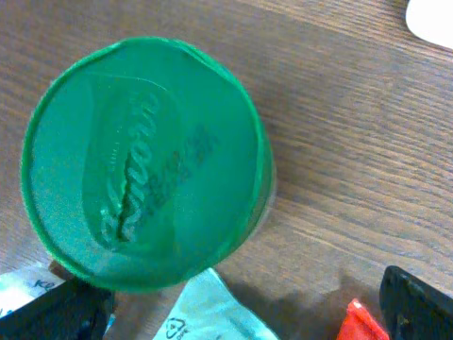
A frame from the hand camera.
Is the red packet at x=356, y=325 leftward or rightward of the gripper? Right
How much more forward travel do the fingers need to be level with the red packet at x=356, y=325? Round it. 2 centimetres
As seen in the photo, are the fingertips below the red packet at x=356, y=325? No
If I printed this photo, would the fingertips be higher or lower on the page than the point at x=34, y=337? Higher
